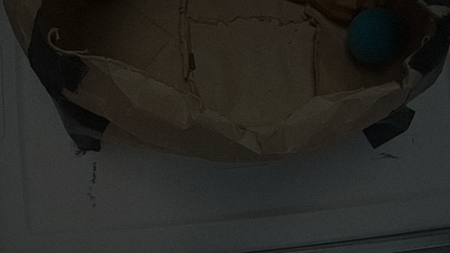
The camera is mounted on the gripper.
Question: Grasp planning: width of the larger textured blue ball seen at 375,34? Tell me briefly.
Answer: I'd estimate 3.8 cm.

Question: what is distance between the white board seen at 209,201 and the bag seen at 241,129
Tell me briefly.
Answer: My estimate is 13.3 cm.

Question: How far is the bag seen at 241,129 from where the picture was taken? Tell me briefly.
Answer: The bag seen at 241,129 sits about 15.4 cm away.

